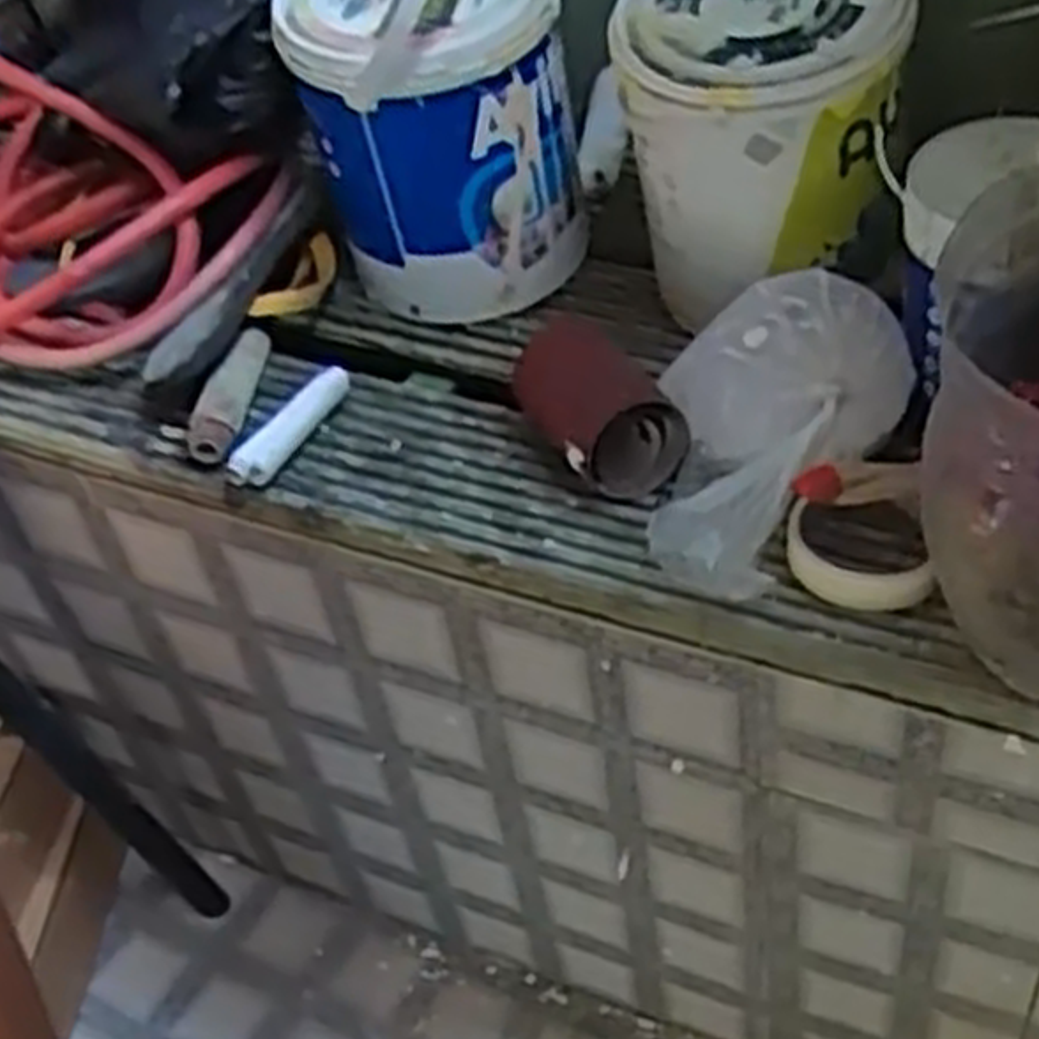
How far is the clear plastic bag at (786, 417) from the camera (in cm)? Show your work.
Endpoints: (870, 290), (653, 561)
Actual span ≈ 20.4 cm
Span in the image = √((870 - 653)² + (561 - 290)²) = 347 px
Focal length ≈ 1360 px
Depth = focal length × actual span / span in the image = 1360 × 20.4 / 347 = 80.0 cm
